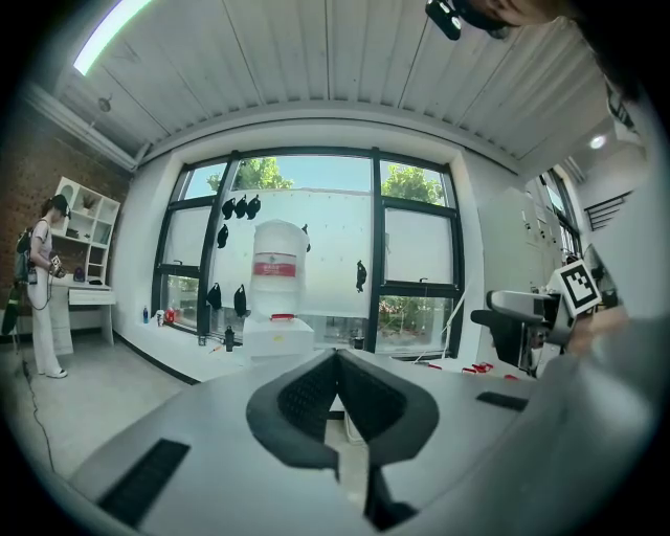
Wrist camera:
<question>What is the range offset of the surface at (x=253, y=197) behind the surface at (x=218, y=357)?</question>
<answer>It's 0.50 meters farther away.</answer>
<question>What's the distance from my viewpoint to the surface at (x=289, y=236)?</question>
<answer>Maybe 0.70 meters.</answer>
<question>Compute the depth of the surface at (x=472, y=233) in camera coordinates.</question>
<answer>Maybe 1.25 meters.</answer>
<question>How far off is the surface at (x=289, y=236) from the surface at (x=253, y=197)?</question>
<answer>Estimated: 1.25 meters.</answer>
